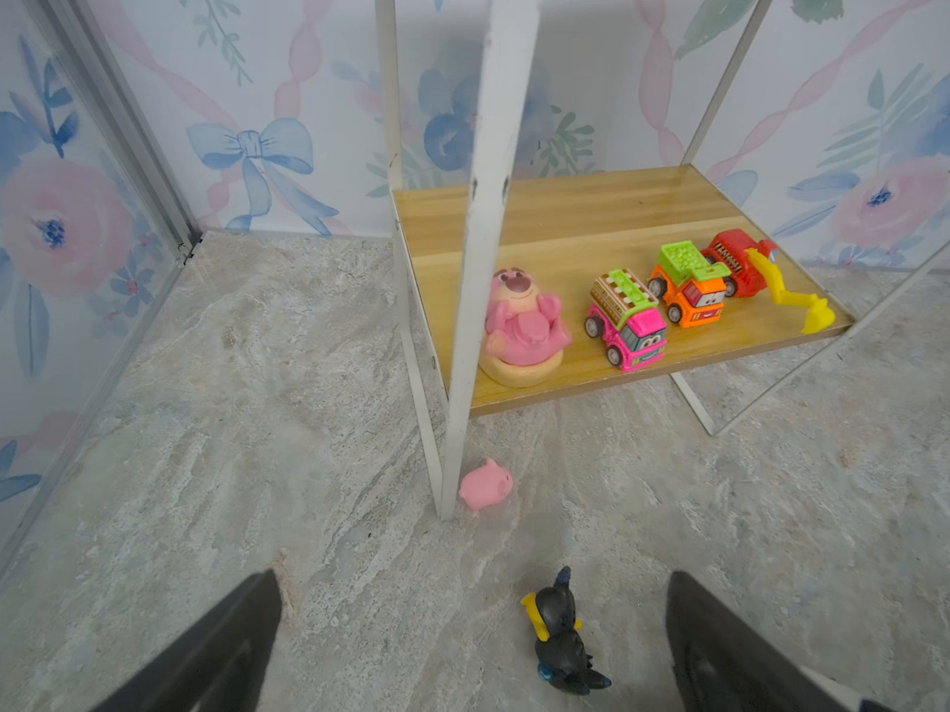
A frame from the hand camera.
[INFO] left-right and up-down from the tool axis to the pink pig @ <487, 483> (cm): right by 1.9; down by 14.3
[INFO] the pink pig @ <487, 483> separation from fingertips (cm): 24.2
